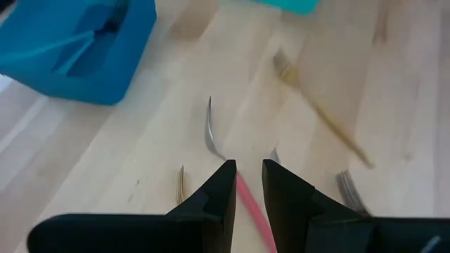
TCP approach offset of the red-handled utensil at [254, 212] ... 0.086 meters
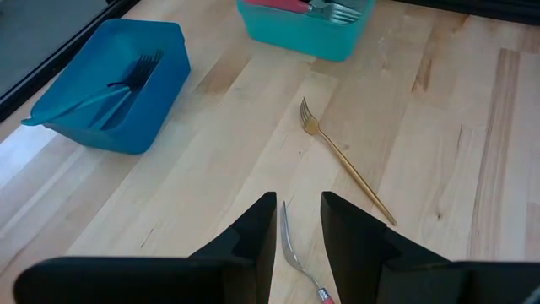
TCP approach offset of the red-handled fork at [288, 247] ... 0.134 meters
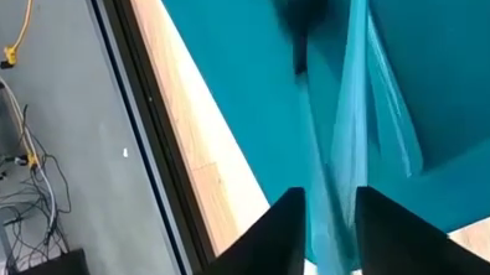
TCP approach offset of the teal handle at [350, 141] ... 0.012 meters
